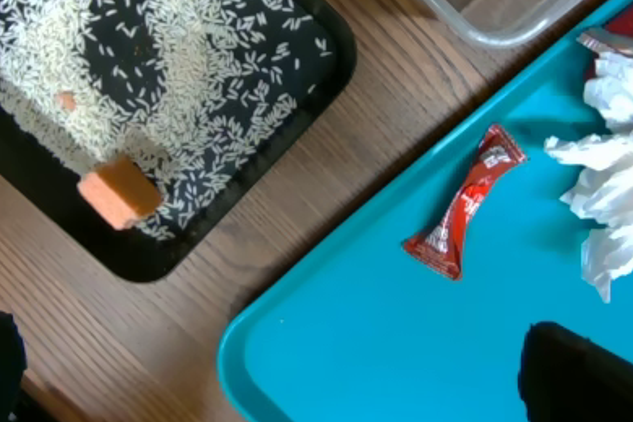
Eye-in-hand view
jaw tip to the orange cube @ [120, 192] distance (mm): 212
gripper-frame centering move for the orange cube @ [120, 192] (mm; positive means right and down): -83, 73
